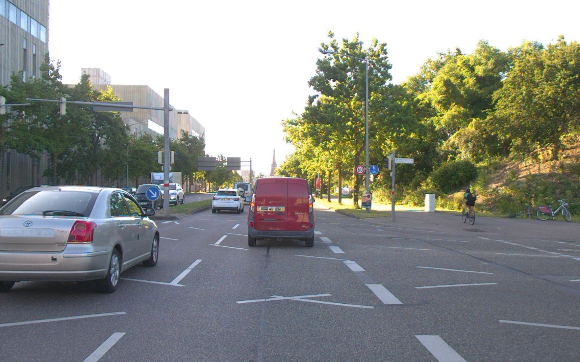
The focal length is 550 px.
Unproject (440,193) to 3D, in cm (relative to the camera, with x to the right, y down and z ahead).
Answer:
(1159, 91, 4205)

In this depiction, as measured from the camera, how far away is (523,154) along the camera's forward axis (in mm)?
35966

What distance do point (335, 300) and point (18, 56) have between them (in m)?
58.8

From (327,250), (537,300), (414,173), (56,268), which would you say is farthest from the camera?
(414,173)

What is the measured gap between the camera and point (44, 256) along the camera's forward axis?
249 inches

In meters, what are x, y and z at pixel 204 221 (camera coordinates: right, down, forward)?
(-3.67, 1.67, 23.44)

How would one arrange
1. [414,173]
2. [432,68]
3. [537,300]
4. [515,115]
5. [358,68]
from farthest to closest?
[432,68] > [414,173] > [358,68] > [515,115] > [537,300]

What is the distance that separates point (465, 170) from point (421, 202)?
14.2ft

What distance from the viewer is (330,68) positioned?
3805 centimetres

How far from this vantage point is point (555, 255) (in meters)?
13.2

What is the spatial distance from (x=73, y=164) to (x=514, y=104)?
142 ft

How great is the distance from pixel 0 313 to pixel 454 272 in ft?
24.1

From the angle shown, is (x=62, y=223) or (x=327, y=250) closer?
(x=62, y=223)

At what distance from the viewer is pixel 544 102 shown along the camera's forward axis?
34.8 meters

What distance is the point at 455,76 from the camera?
52.1 meters

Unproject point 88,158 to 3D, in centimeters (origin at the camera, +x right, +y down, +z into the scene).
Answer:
(-2093, -221, 5640)

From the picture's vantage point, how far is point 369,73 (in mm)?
38870

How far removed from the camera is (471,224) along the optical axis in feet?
83.7

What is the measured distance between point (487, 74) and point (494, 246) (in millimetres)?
38895

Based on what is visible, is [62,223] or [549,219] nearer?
[62,223]

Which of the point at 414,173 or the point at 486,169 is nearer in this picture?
the point at 486,169

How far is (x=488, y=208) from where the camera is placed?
34897 millimetres

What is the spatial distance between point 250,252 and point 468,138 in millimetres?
37022
